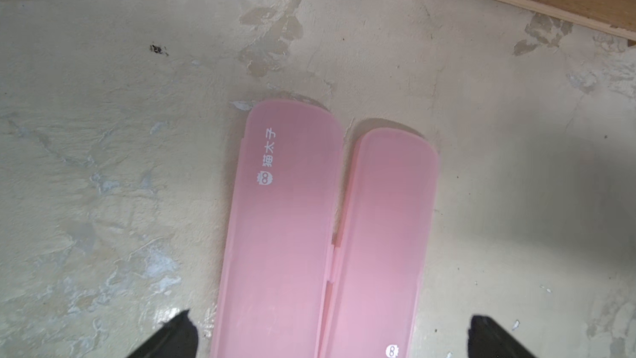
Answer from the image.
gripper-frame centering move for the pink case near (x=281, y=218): 4.0cm to the left; 3.4cm down
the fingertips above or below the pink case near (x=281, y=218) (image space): below
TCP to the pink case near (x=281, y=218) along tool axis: 10.5cm
